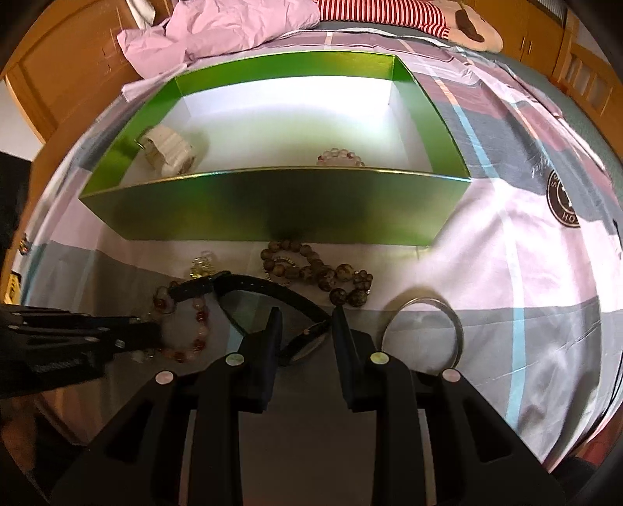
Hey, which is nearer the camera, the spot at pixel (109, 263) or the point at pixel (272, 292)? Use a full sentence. Checking the spot at pixel (109, 263) against the point at pixel (272, 292), the one with less depth is the point at pixel (272, 292).
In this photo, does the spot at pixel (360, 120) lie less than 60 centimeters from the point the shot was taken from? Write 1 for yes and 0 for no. 1
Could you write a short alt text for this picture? A gripper reaches toward bracelets and bands lying beside an open green box.
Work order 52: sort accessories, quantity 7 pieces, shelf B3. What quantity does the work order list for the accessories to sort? The work order lists a quantity of 7 pieces.
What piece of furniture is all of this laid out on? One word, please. Bed
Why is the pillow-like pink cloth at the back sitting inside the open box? It isn't; it's outside, behind the box.
